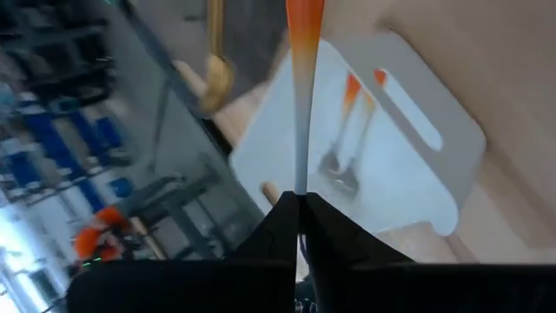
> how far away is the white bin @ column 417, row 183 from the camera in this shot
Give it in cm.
I'd say 22.8 cm.
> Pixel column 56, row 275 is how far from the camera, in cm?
I'd estimate 316.4 cm.
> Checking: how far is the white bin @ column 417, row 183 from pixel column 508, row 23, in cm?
I'd say 12.3 cm.
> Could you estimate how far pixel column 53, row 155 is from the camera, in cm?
Looks like 334.1 cm.
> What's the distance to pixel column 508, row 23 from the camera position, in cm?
14.7 cm.
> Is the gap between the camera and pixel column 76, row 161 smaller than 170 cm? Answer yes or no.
No
